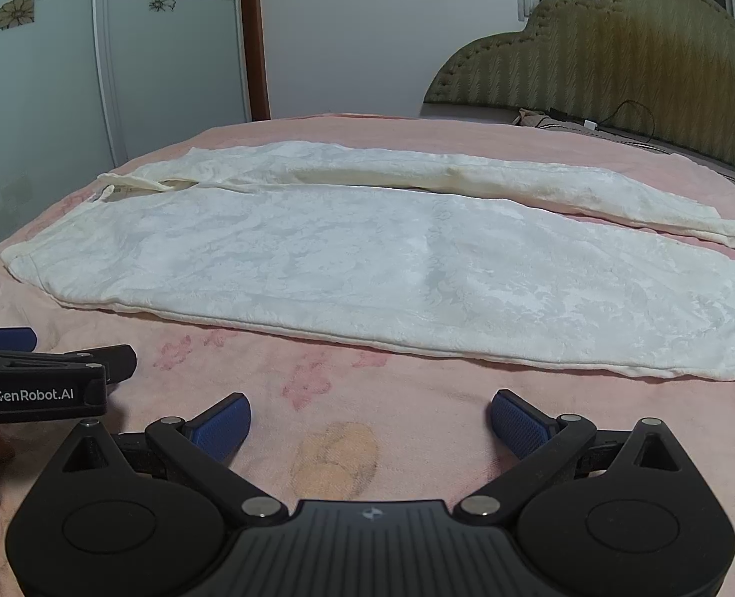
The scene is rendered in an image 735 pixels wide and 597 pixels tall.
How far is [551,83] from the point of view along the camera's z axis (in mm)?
1180

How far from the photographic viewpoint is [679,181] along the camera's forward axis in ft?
1.524

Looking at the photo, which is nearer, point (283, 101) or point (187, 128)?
point (187, 128)

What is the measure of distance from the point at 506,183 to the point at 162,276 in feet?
0.908

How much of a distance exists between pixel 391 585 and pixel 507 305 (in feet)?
0.547

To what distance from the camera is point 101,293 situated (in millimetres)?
216

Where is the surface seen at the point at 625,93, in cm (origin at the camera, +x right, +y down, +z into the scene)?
(103.3, -84.7, 108.5)

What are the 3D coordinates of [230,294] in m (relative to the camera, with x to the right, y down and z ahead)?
(-0.078, -0.003, 0.205)

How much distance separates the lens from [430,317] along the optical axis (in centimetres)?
18.4

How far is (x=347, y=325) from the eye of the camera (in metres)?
0.182

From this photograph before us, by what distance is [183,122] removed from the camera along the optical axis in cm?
116.4

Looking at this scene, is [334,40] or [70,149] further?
[334,40]

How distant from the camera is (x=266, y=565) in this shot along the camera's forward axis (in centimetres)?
4.4

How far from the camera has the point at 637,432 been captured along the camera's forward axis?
0.238 ft

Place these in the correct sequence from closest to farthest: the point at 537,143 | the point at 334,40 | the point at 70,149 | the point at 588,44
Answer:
the point at 537,143, the point at 70,149, the point at 588,44, the point at 334,40

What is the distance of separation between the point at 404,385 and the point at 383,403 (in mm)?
14

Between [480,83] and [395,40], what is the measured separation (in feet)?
1.314

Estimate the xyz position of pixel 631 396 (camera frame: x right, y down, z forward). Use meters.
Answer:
(0.123, 0.044, 0.139)

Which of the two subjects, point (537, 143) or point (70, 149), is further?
point (70, 149)

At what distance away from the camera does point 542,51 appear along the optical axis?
112.2 cm

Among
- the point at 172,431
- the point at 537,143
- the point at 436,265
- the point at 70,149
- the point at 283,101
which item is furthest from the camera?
the point at 283,101

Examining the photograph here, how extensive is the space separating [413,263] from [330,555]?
191 mm

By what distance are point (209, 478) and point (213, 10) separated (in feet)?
5.683
